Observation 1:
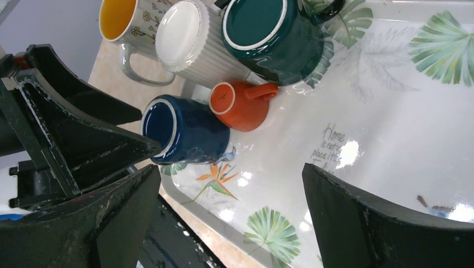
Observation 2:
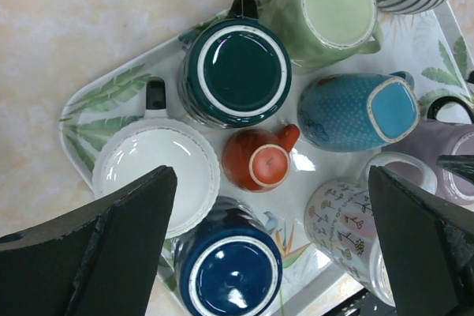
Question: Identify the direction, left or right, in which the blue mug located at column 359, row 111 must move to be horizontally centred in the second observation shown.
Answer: left

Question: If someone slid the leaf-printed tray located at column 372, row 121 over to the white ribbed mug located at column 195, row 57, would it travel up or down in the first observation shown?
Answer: up

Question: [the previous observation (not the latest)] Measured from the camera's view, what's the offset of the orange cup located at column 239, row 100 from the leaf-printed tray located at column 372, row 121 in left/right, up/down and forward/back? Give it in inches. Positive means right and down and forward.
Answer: -5.2, -1.0, 1.1

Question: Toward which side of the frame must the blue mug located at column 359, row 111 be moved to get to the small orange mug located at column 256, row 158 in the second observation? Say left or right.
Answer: left

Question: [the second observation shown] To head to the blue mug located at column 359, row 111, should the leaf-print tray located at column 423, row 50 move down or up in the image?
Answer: down

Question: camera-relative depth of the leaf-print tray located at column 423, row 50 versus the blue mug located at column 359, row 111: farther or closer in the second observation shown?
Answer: farther

